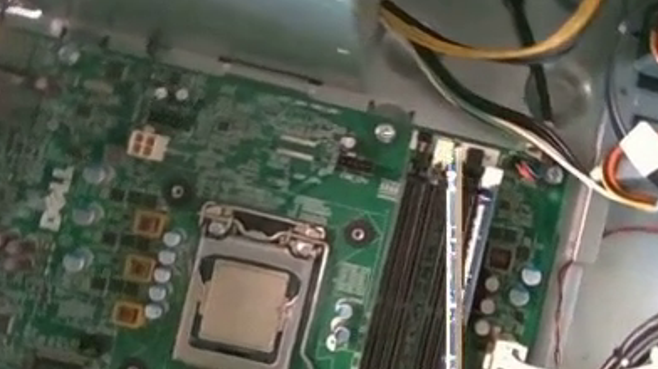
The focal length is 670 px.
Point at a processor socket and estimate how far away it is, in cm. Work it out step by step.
Location: (259, 262)
Edges: (189, 288), (311, 312)
Size in pixels = √((311 - 189)² + (312 - 288)²) = 124 px
Real size ≈ 4.9 cm
Depth = focal length · real size / size in pixels = 670 · 4.9 / 124 = 26.5 cm
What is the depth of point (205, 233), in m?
0.27
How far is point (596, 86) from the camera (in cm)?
29.4
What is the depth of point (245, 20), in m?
0.20
